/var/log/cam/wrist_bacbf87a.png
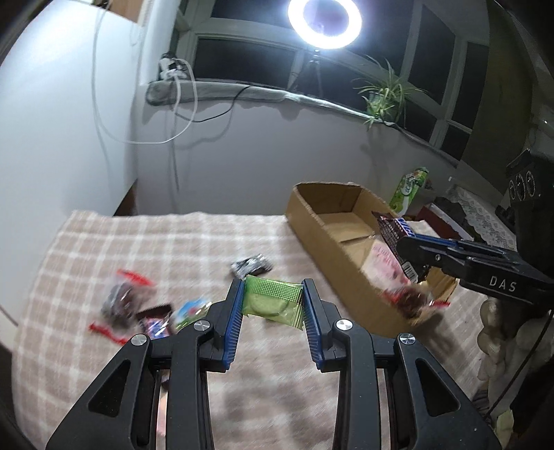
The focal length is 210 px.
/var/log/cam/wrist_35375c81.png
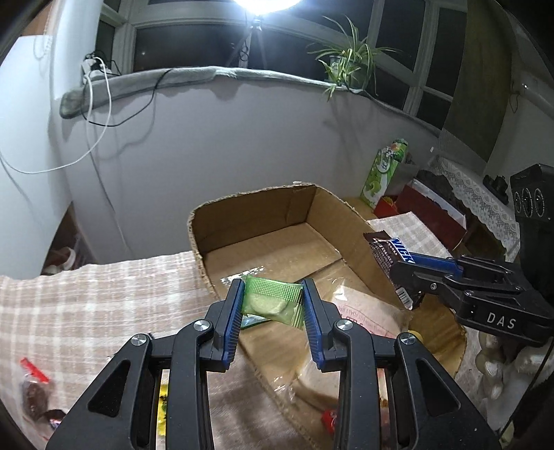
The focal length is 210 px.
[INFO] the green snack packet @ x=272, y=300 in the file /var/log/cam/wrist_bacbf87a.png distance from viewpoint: 0.112 metres
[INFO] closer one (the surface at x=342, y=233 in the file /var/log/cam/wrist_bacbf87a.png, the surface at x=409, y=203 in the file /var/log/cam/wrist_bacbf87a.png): The surface at x=342, y=233 in the file /var/log/cam/wrist_bacbf87a.png
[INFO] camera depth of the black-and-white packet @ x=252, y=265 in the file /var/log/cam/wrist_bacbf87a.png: 0.246 metres
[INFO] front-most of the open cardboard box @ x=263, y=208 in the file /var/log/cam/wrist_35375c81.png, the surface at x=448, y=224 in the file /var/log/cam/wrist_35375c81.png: The open cardboard box @ x=263, y=208 in the file /var/log/cam/wrist_35375c81.png
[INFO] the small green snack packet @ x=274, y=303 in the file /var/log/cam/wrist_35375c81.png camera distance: 0.112 metres
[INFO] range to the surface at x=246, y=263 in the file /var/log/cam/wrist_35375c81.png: 0.221 metres
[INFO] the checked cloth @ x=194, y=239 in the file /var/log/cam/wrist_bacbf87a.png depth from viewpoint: 0.269 metres
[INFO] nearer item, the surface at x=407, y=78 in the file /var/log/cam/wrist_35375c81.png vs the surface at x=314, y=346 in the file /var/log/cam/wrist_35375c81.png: The surface at x=314, y=346 in the file /var/log/cam/wrist_35375c81.png
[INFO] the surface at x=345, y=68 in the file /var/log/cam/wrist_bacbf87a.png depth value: 1.092 metres
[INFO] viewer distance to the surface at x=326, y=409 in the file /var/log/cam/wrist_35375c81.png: 0.105 metres
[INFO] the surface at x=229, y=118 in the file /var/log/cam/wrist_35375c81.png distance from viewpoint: 0.485 metres
